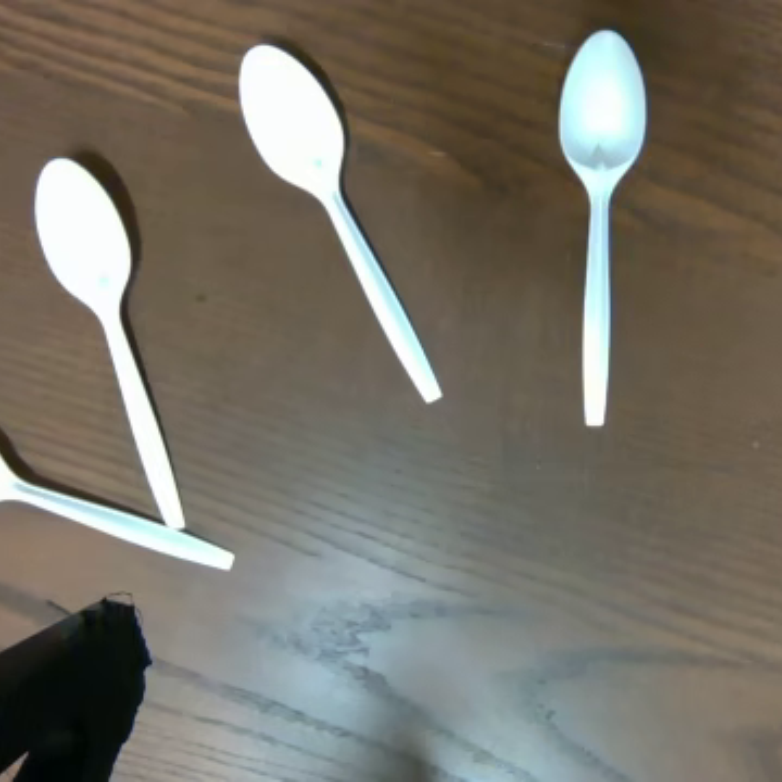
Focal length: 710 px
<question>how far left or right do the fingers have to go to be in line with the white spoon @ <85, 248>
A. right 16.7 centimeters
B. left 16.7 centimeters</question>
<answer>B.</answer>
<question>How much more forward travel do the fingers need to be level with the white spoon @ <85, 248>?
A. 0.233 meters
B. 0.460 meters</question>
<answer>A.</answer>
